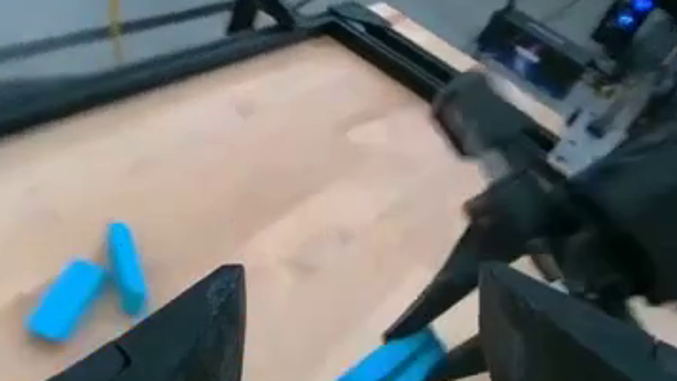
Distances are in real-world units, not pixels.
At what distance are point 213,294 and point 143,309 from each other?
0.27m

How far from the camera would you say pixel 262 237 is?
42.3 centimetres

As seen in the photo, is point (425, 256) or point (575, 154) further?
point (575, 154)

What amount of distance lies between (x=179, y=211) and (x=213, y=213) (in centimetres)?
2.4

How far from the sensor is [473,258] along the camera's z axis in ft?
0.86

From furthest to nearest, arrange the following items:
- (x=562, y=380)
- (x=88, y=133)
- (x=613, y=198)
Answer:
1. (x=88, y=133)
2. (x=613, y=198)
3. (x=562, y=380)

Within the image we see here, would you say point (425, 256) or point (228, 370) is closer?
point (228, 370)

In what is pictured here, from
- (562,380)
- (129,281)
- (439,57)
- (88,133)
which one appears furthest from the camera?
(439,57)

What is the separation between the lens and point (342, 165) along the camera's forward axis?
52.1 centimetres

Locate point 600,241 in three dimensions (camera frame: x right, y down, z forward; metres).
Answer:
(0.104, 0.020, 0.252)

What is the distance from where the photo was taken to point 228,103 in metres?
0.53

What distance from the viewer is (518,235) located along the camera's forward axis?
0.25 metres

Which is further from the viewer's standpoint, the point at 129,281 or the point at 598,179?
the point at 129,281

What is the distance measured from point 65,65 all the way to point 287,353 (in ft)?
5.94

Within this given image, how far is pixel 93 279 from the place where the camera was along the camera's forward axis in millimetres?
330

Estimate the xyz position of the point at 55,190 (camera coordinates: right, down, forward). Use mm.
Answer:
(-181, 0, 381)

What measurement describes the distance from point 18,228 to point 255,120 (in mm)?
225

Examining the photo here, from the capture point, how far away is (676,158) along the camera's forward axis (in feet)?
0.82

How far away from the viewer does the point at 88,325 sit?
12.70 inches

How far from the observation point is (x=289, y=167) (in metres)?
0.49

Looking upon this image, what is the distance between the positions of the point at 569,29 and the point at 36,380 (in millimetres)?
3578

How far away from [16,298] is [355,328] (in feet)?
0.66

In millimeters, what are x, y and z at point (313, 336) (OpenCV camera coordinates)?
(-16, 89, 377)
